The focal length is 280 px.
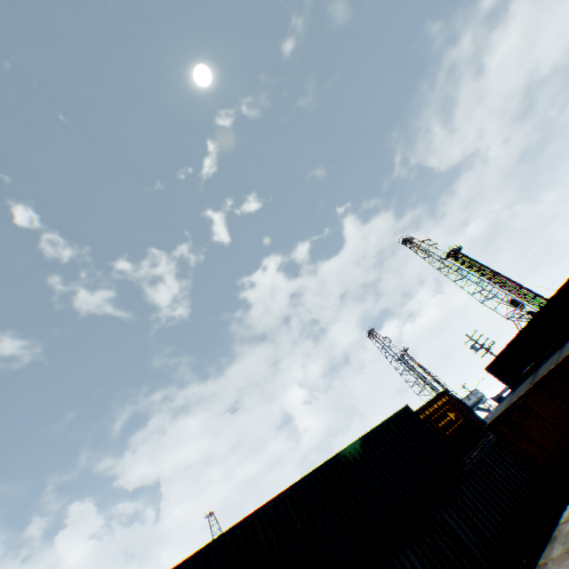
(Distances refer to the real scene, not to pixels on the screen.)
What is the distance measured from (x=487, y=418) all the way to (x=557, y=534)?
46.9 metres

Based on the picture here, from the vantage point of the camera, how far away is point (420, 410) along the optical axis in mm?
16641

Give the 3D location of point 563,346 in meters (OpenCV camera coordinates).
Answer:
(8.53, 1.89, 8.70)

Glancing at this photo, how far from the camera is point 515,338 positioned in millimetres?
22609

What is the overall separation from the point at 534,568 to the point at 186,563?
441 inches

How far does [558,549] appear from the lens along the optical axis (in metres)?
9.21

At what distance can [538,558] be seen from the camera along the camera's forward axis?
9672mm

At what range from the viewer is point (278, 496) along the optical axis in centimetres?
982

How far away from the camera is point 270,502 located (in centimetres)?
964

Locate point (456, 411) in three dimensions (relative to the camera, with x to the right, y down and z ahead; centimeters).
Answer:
(1030, 758, 1703)

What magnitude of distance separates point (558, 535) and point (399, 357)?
7014 cm

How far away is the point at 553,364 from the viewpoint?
323 inches

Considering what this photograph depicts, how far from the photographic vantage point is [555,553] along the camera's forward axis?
920 centimetres

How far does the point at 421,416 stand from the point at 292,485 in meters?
9.82

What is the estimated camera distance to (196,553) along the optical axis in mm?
8344

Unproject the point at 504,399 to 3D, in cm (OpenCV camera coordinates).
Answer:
(804, 420, 1039)
